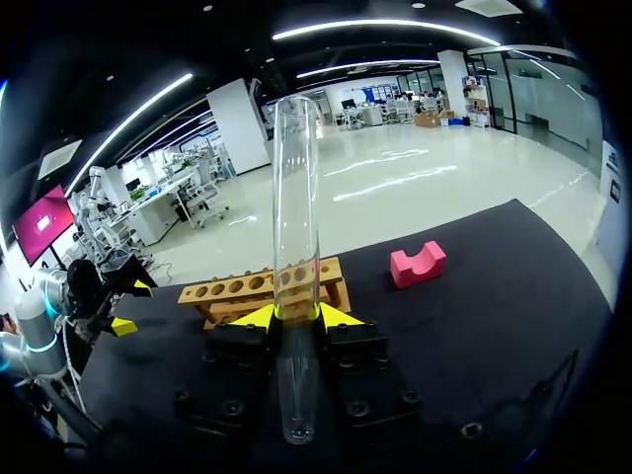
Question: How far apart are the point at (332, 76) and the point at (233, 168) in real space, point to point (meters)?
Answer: 4.18 metres.

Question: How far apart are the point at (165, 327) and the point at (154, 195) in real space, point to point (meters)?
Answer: 3.88 metres.

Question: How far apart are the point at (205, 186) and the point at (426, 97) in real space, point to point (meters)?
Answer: 6.30 metres.

